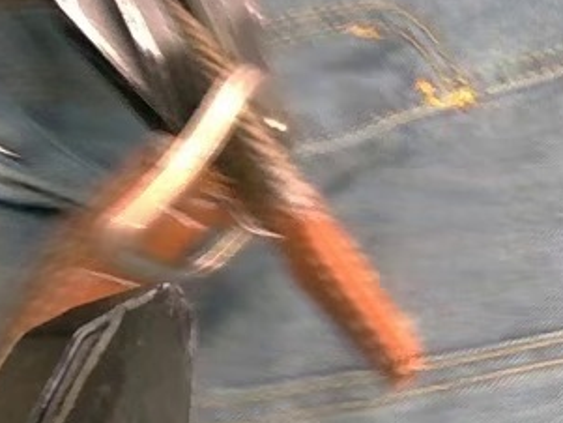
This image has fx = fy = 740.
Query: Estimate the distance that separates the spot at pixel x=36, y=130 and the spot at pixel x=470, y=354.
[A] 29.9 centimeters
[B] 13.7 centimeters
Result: B
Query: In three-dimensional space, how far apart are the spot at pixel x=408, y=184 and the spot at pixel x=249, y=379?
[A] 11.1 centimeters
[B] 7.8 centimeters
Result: B
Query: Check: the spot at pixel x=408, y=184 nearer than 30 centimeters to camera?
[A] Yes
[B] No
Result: A
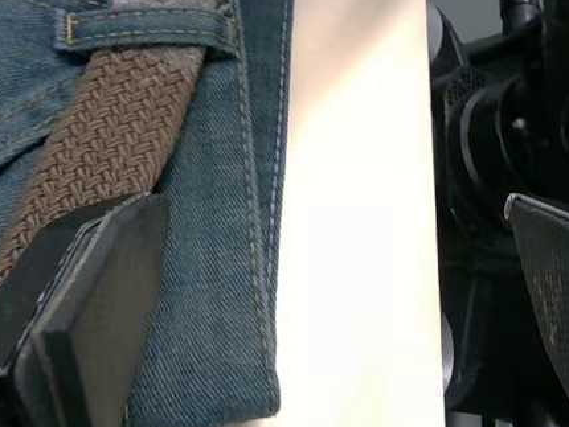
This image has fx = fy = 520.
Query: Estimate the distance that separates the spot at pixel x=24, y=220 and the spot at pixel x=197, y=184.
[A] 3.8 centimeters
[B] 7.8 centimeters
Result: A
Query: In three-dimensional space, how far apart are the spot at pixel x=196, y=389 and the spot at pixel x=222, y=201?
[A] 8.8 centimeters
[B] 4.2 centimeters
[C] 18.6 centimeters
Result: B
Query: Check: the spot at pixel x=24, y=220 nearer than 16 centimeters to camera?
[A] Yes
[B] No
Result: A
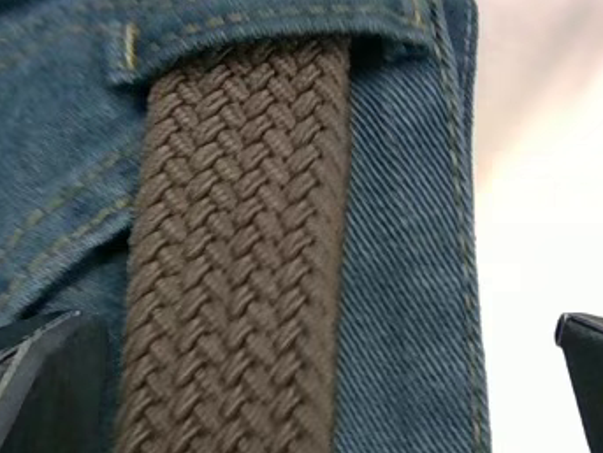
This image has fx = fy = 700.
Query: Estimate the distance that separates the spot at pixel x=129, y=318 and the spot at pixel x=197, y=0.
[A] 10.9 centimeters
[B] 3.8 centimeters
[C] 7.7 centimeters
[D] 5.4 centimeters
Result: D
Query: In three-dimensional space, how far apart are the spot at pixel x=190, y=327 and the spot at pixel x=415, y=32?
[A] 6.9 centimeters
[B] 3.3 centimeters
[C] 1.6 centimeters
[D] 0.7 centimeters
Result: A
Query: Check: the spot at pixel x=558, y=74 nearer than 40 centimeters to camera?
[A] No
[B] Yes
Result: B
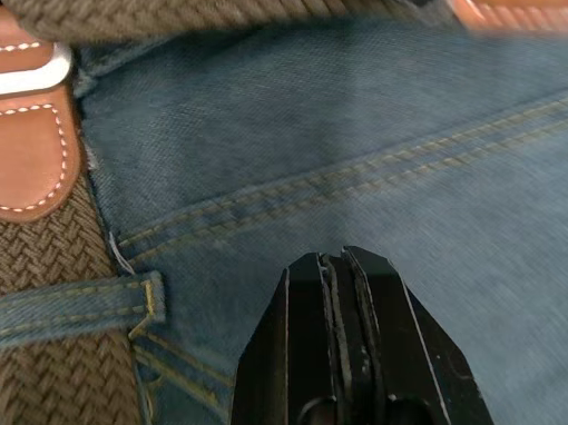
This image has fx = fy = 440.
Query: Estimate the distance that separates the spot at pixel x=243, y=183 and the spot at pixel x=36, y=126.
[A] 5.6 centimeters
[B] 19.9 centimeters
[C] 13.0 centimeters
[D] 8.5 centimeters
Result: A
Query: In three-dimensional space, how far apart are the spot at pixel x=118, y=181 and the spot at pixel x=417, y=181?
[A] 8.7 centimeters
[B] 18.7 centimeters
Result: A
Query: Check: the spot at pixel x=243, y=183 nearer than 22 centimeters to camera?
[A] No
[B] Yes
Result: B
